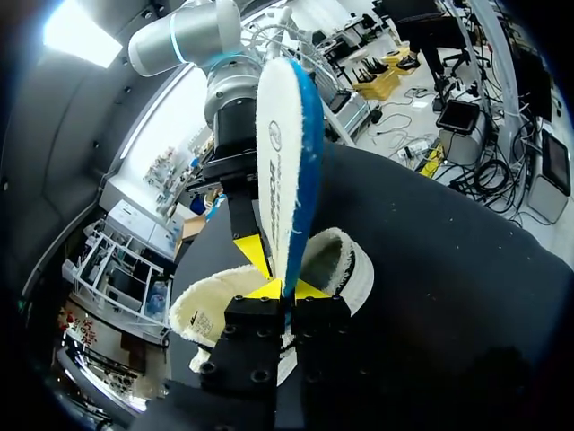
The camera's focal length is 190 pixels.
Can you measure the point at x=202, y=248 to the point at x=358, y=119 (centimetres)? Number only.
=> 162
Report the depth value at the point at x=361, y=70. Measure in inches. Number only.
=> 64
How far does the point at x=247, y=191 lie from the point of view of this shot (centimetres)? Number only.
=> 16
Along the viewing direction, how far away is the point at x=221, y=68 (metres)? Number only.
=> 0.20
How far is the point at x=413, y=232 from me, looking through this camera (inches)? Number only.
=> 6
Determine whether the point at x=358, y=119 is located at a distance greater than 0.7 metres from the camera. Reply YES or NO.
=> YES.
